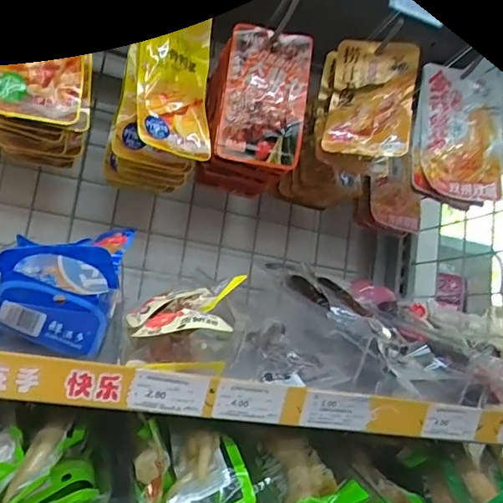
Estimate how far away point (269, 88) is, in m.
0.552
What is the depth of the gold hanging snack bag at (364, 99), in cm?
55.5
